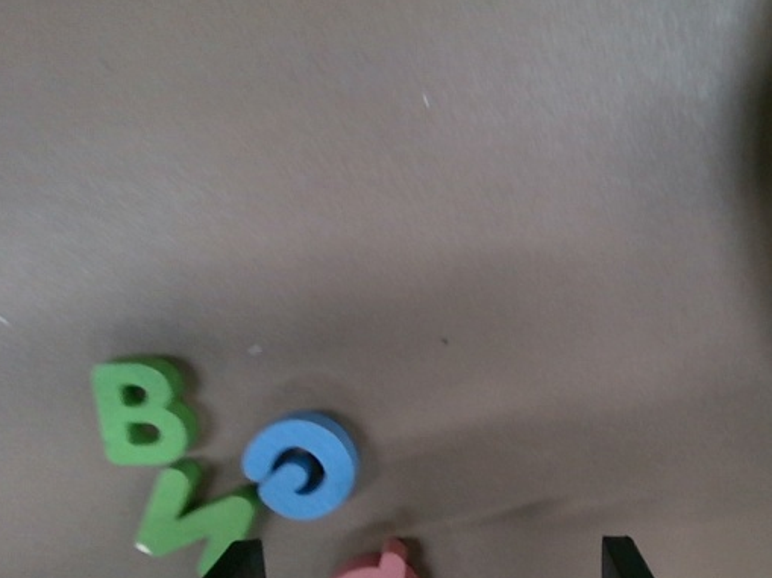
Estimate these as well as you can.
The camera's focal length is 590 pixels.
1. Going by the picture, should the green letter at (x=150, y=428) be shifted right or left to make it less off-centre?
right
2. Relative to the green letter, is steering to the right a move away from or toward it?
away from
